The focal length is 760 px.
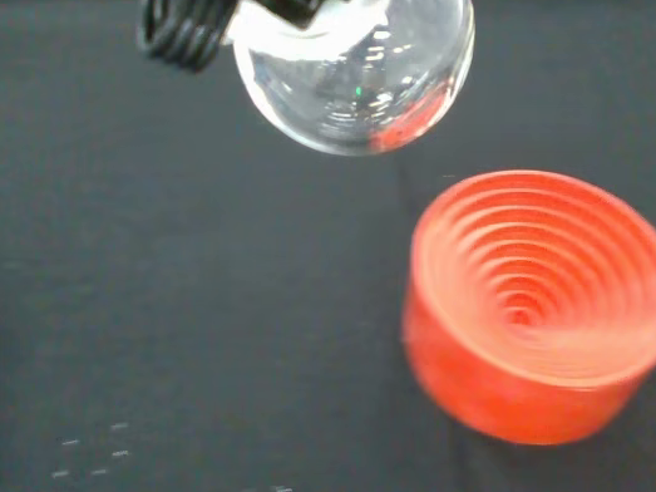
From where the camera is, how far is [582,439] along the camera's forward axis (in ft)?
0.968

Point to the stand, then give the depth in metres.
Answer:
(543, 301), 0.312 metres

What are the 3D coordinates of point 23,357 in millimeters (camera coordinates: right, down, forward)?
(-118, 43, 306)

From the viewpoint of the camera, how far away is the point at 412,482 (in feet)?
0.927

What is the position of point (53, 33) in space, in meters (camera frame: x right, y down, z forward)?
(-0.146, -0.114, 0.416)

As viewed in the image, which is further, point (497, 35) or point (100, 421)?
point (497, 35)

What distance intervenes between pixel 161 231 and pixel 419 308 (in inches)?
5.04

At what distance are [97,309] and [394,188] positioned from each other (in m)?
0.144

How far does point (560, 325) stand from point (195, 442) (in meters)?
0.148

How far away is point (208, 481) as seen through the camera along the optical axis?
0.281m

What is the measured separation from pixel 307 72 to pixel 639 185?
0.828ft

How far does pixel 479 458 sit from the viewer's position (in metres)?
0.289

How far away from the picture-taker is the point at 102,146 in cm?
37.2

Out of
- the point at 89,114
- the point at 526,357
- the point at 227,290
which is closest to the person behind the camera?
the point at 526,357

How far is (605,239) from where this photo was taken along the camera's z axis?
29.7 cm

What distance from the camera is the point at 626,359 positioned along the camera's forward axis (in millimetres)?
266

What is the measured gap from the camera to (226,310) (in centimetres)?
32.2

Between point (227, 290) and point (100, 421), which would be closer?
point (100, 421)
